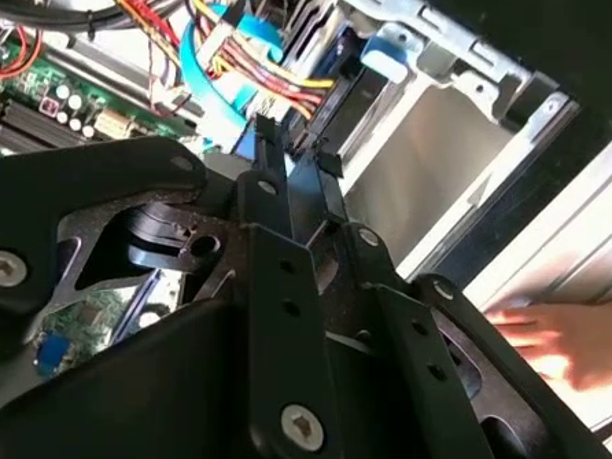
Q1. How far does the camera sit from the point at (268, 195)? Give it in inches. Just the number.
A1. 4.7

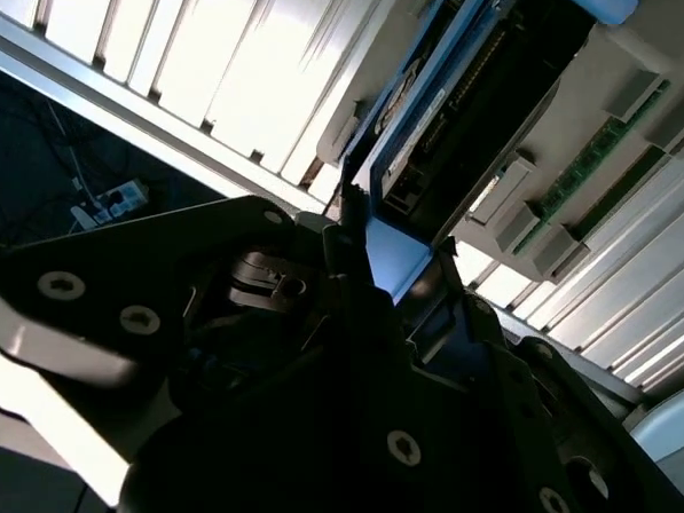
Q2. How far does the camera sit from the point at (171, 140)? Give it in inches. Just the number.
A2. 12.9

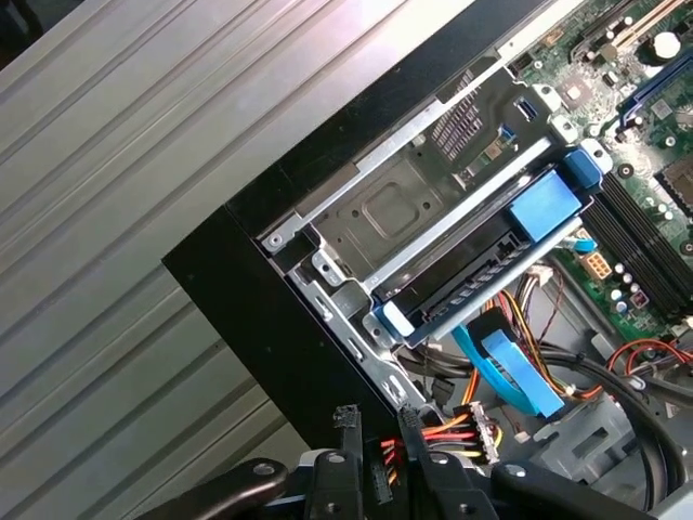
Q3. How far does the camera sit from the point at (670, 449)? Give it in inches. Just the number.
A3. 8.9

